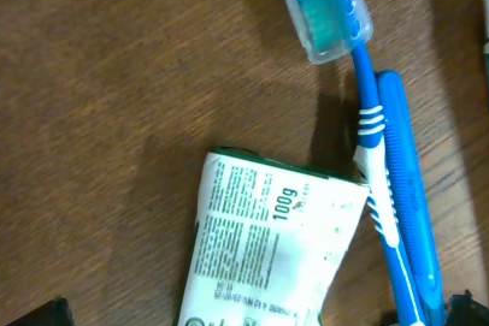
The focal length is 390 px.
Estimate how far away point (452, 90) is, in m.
0.156
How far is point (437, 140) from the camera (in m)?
0.159
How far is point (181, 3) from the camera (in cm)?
14.3
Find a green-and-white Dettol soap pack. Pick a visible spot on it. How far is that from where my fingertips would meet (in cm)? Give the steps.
Where the fingertips would meet: at (259, 318), depth: about 9.5 cm
Green-and-white Dettol soap pack: at (278, 209), depth: about 12.6 cm
Forward = object depth - fingertip depth = 12.6 - 9.5 = 3.1 cm
Right of the fingertips: about 0.6 cm
Down from the fingertips: about -2.4 cm
Total distance = sqrt(forward^2 + right^2 + down^2) = sqrt(3.1^2 + 0.6^2 + (-2.4)^2) = 4.0 cm
